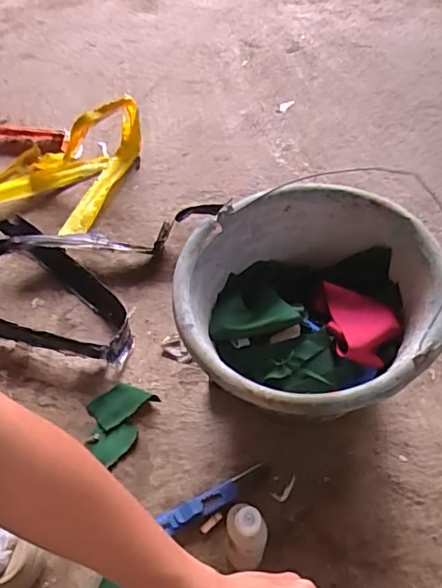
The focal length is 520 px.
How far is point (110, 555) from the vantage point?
0.293m

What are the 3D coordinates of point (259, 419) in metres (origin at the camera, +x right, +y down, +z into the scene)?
(0.042, 0.137, 0.557)

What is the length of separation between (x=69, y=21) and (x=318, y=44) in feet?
1.800

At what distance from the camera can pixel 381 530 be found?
48.5 cm

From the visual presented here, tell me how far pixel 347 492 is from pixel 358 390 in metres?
0.156

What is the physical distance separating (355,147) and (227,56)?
1.162ft

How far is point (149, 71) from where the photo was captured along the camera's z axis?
1000mm

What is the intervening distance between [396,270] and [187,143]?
1.514ft

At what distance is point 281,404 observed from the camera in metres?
0.406

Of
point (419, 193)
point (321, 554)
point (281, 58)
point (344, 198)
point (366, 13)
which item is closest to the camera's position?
point (321, 554)

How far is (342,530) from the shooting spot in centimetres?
48.5

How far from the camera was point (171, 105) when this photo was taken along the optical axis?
93.3 centimetres

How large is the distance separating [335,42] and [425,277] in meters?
0.730

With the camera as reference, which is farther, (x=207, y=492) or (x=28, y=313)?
(x=28, y=313)

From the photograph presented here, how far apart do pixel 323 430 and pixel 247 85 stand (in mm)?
662

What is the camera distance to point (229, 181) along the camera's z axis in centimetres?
79.9

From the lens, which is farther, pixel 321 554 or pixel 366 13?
pixel 366 13

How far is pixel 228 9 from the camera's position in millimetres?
1142

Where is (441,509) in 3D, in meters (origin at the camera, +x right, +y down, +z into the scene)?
(0.213, 0.209, 0.493)

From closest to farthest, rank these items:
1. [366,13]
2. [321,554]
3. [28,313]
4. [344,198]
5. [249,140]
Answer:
[321,554], [344,198], [28,313], [249,140], [366,13]

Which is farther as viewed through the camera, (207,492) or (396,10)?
(396,10)

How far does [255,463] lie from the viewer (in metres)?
0.527

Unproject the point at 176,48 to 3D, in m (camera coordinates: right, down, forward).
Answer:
(-0.088, -0.488, 1.055)
